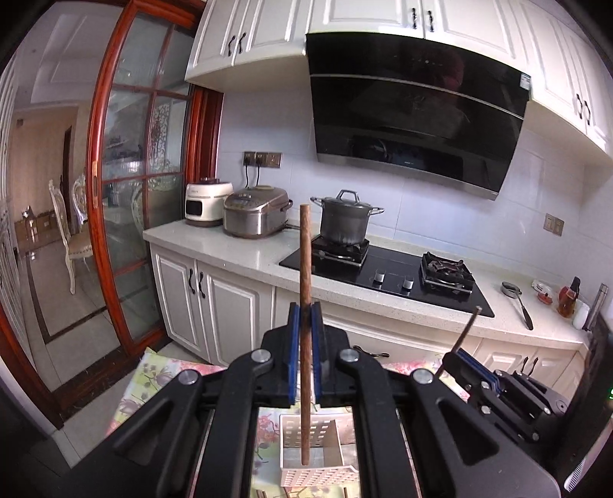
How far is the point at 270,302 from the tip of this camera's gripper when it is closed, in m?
0.730

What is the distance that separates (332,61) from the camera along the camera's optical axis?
70.2cm

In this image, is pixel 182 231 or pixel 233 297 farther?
pixel 182 231

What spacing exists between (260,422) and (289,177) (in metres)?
1.176

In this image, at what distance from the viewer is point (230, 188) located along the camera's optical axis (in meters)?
1.191

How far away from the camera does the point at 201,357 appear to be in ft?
3.877

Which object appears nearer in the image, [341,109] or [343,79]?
[343,79]

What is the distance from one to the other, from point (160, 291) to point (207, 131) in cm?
104.3

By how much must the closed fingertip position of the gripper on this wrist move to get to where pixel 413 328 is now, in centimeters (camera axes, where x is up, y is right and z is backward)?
(-20.6, 33.8, -53.0)

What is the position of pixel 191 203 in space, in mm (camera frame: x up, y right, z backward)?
(247, -585, -1100)

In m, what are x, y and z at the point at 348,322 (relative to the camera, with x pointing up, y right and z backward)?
(-0.229, 0.141, -0.740)

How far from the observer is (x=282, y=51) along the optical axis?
28.26 inches

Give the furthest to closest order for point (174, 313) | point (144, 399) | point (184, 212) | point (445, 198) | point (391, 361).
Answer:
1. point (184, 212)
2. point (174, 313)
3. point (445, 198)
4. point (391, 361)
5. point (144, 399)

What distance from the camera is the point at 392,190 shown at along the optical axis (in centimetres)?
110.1

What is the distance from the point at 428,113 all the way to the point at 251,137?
100.2cm

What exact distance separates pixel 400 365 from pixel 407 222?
783mm

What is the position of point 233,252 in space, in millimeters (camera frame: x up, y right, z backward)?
(-2, -284, -899)

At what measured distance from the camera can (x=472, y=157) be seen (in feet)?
2.493

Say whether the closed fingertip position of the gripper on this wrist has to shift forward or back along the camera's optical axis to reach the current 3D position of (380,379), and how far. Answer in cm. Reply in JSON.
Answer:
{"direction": "back", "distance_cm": 6.8}

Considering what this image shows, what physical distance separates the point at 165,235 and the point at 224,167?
63.6 cm

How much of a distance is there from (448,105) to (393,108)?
232mm

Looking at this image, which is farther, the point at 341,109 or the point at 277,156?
the point at 277,156

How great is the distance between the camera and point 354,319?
0.726m

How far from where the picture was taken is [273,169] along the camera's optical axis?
1.295 m

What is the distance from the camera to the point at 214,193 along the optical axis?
1.103 m

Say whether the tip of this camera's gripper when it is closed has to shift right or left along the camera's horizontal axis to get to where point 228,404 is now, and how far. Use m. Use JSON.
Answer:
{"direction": "left", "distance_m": 0.020}

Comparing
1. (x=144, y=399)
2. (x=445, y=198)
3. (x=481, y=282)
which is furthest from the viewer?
(x=445, y=198)
